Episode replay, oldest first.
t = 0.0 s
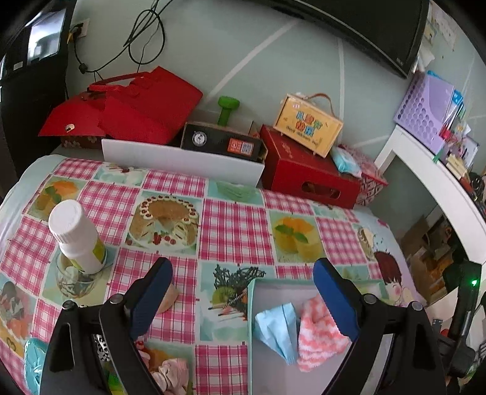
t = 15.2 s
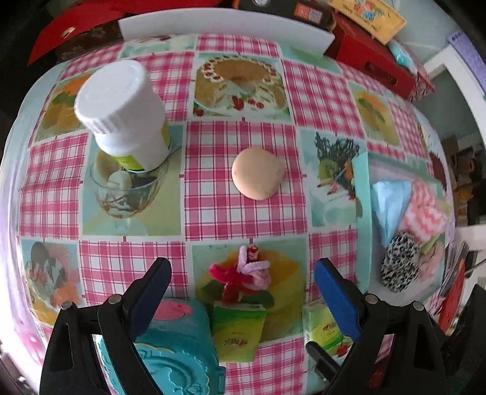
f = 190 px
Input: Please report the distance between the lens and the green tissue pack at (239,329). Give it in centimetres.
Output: approximately 13.7 centimetres
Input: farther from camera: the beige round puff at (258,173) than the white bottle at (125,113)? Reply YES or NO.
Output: YES
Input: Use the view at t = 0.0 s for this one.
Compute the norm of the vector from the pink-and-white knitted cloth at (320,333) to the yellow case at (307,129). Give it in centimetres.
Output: approximately 54.8 centimetres
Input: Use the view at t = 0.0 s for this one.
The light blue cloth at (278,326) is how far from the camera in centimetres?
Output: approximately 17.4 centimetres
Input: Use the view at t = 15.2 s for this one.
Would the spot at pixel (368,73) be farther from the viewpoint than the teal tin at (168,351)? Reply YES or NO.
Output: YES
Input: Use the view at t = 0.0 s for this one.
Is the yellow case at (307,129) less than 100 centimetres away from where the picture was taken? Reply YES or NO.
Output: YES
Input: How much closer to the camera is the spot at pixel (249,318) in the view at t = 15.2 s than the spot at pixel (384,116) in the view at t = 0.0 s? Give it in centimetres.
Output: 47.4 centimetres
